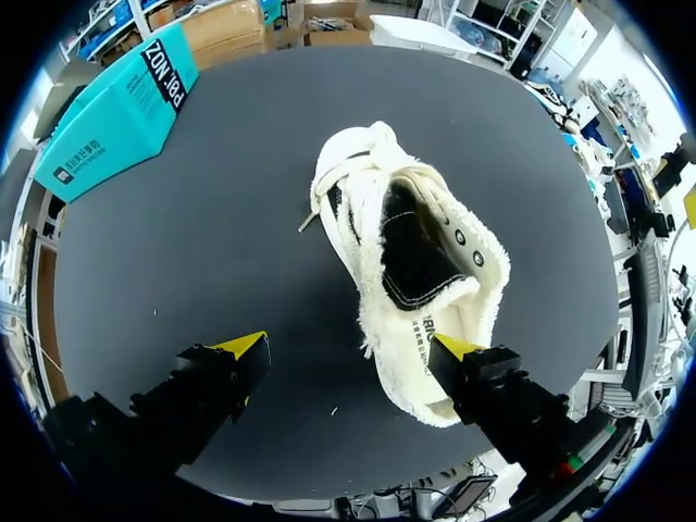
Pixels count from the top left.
If I'm looking through this camera, how far away is the surface at x=483, y=127? Answer in a sentence.
The surface at x=483, y=127 has a depth from the camera of 27.2 cm.
Tell me whether the surface at x=168, y=285 is closer to the camera than the surface at x=507, y=260.
No.
Taking depth into account, what's the distance between the surface at x=507, y=260 and the surface at x=357, y=96? Answer in a sentence.
The Euclidean distance from the surface at x=507, y=260 to the surface at x=357, y=96 measures 28.4 cm.
Work out how far the surface at x=450, y=109 is from the surface at x=373, y=101. Answer in a sentence.
The surface at x=373, y=101 lies at a distance from the surface at x=450, y=109 of about 12.3 cm.
How far into the scene is the surface at x=373, y=101, counting from the camera? Answer in a sentence.
The distance between the camera and the surface at x=373, y=101 comes out to 26.1 cm.
